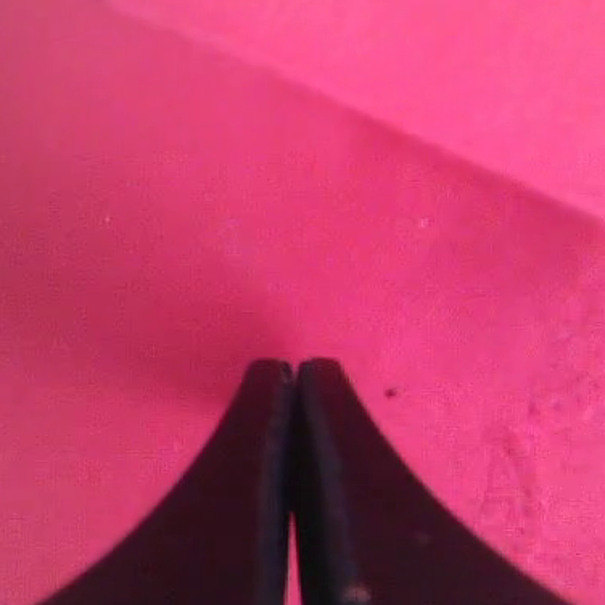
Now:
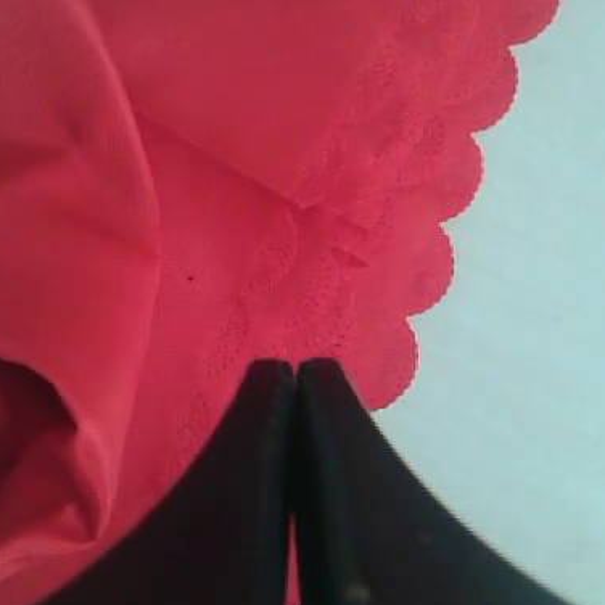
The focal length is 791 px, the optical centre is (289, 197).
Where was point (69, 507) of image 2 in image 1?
out of view
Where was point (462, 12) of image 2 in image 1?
out of view
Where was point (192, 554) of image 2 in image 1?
on the gripper
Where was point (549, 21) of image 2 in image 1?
out of view
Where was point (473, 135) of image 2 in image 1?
out of view
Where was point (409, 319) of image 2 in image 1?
out of view
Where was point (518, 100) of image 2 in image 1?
out of view
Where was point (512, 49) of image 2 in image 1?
out of view
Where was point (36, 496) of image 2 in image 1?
out of view
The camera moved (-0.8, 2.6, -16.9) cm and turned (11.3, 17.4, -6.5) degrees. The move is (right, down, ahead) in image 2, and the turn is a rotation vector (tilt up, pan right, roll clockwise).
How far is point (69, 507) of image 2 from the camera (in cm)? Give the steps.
Same point in image 1: out of view, so can't triangulate
Depth by eye ≈ 25.7 cm
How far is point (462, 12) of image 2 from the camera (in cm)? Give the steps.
Same point in image 1: out of view, so can't triangulate
Depth by eye ≈ 28.5 cm
